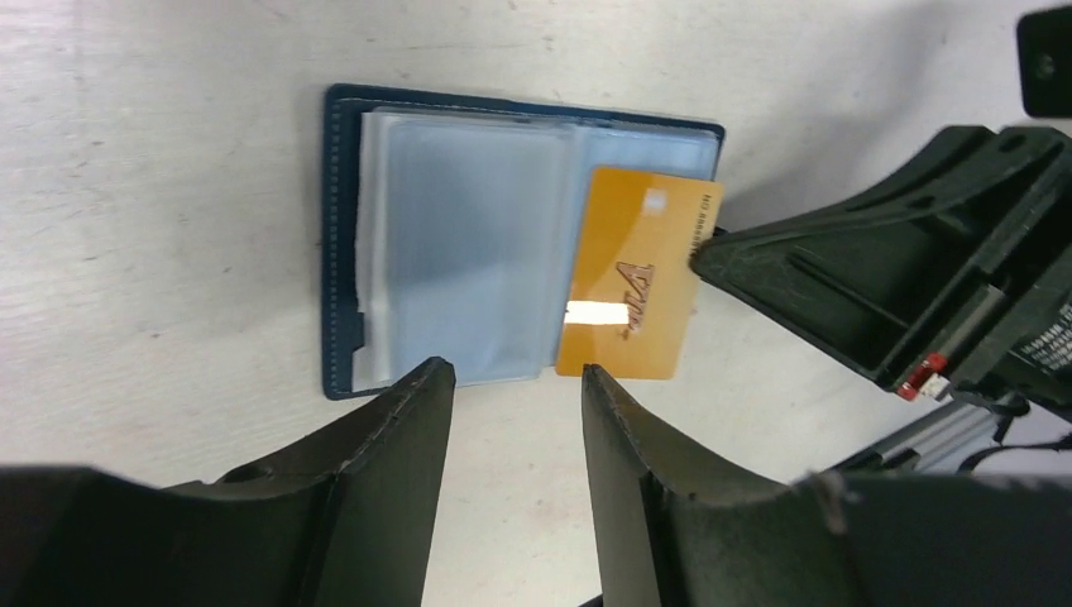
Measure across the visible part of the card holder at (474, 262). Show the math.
Real size ≈ 9.9 cm
Edge pixels: (501, 379), (526, 104)
Apparent size = √((526 - 501)² + (379 - 104)²) = 276 px
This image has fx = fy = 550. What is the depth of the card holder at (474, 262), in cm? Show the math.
Distance = focal length · real size / apparent size = 550 · 9.9 / 276 = 19.7 cm
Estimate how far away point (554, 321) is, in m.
0.214
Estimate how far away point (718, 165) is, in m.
0.236
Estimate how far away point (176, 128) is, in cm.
13.8
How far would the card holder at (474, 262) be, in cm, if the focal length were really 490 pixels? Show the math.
Distance = focal length · real size / apparent size = 490 · 9.9 / 276 = 17.6 cm
